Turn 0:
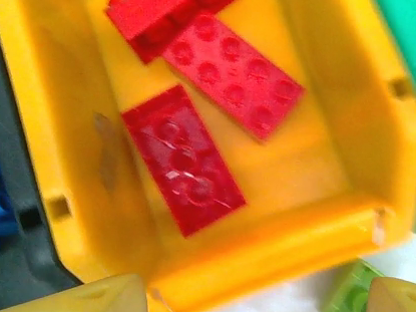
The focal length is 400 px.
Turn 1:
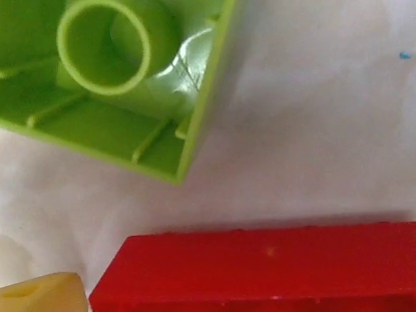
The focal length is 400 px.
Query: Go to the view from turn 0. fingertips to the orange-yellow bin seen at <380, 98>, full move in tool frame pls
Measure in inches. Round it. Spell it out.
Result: two inches to the right; one inch up; two inches forward
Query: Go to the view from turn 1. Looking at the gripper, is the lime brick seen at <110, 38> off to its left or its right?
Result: left
